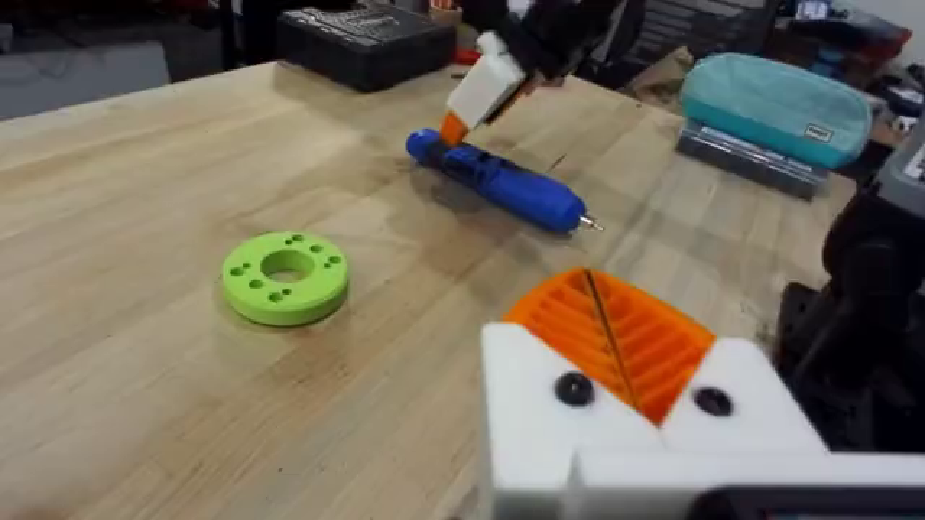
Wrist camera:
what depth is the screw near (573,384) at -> From the viewpoint of this photo, the screw near (573,384) is 4.4 inches away.
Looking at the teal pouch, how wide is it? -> For the teal pouch, the width is 4.3 inches.
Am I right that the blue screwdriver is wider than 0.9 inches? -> Yes.
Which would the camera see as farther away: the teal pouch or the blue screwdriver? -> Of the teal pouch and the blue screwdriver, the one sitting further away is the teal pouch.
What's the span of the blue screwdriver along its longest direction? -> The estimate for the length of the blue screwdriver is 8.8 inches.
